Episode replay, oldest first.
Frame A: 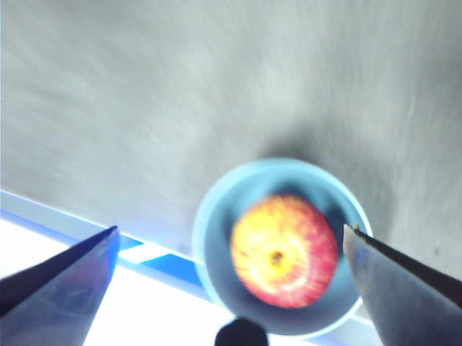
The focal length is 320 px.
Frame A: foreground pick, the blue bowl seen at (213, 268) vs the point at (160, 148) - the blue bowl seen at (213, 268)
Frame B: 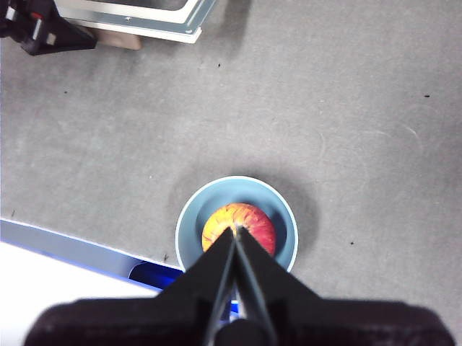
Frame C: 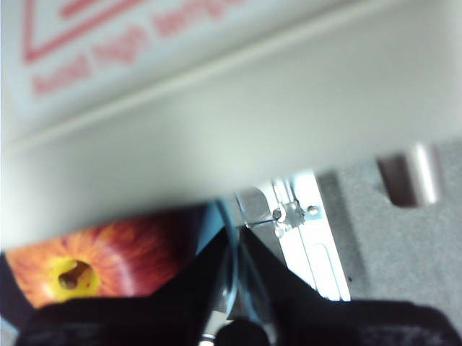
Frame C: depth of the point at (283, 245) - 20.7 cm
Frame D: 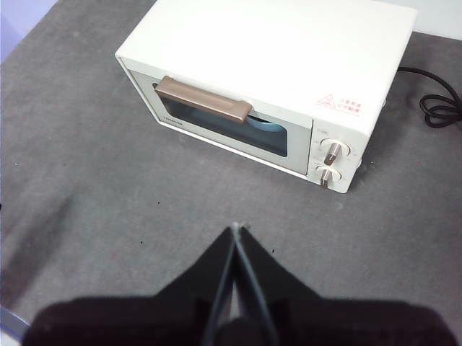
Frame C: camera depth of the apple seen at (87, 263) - 12.1 cm
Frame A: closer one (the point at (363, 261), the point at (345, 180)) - the point at (363, 261)
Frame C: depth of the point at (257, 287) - 8.8 cm
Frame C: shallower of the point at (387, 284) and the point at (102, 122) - the point at (102, 122)
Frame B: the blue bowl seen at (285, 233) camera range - 34.2 cm
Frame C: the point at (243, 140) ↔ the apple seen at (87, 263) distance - 9.3 cm
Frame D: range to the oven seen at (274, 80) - 39.5 cm
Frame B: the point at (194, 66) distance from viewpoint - 42.7 cm
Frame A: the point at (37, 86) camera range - 31.4 cm
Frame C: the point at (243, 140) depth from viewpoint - 5.8 cm
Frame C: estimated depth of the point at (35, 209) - 7.0 cm
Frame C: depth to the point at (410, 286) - 22.8 cm
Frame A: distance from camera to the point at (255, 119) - 27.5 cm
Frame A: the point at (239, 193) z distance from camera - 25.8 cm
